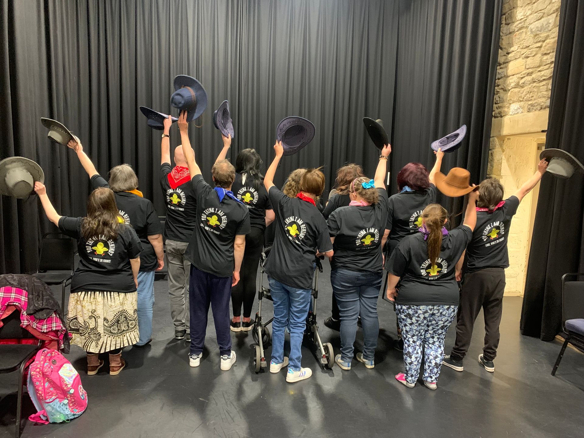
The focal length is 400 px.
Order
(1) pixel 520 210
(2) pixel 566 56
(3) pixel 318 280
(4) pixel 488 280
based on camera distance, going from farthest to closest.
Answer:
(3) pixel 318 280
(1) pixel 520 210
(2) pixel 566 56
(4) pixel 488 280

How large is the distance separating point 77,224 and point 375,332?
7.38 feet

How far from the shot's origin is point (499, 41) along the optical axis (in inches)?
179

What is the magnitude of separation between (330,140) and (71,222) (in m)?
5.46

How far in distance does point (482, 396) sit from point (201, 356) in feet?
6.87

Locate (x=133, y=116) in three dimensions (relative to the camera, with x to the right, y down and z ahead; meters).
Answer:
(-2.60, -1.68, 6.61)

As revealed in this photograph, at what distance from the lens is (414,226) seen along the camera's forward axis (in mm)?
3271

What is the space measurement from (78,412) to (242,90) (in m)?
5.78

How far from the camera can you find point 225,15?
6.84 metres

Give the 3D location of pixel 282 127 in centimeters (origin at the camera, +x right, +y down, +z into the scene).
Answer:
(-7, -69, 306)

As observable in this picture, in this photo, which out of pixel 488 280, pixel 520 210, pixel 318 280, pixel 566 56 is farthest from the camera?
pixel 318 280

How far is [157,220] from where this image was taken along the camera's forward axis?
10.3ft

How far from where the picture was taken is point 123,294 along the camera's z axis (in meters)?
2.76

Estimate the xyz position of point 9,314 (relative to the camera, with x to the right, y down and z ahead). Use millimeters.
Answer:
(-1682, 566, 2395)

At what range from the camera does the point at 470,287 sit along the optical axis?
10.1ft

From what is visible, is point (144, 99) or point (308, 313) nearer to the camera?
point (308, 313)

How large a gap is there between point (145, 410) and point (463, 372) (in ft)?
7.67

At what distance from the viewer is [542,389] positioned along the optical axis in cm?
295

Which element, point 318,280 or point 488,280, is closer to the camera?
point 488,280

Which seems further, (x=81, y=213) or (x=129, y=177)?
(x=81, y=213)

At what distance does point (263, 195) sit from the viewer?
3520 millimetres

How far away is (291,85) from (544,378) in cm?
584

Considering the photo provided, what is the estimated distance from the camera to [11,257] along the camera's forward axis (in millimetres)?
4453
